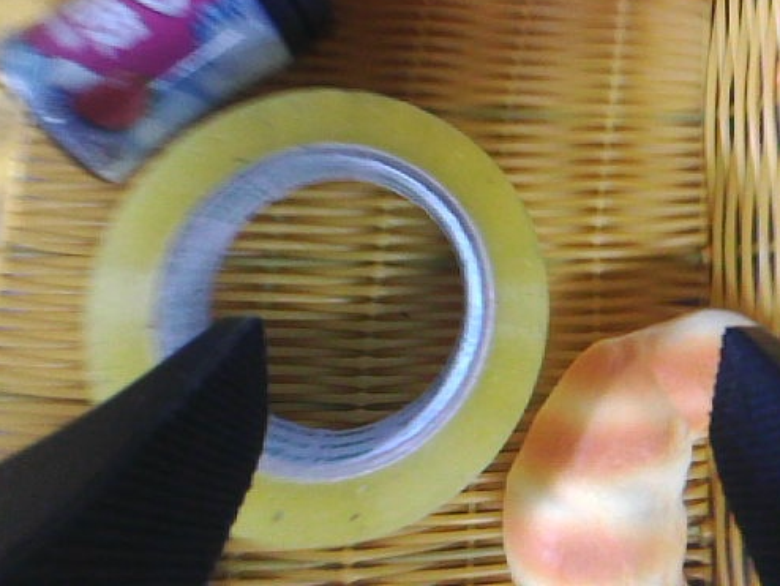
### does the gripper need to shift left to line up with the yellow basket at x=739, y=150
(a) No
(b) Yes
a

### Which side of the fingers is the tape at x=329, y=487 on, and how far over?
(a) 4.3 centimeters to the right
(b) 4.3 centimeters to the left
b

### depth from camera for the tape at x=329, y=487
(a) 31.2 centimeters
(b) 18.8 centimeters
b

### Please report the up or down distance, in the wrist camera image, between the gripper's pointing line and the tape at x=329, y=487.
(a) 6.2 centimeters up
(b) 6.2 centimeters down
b

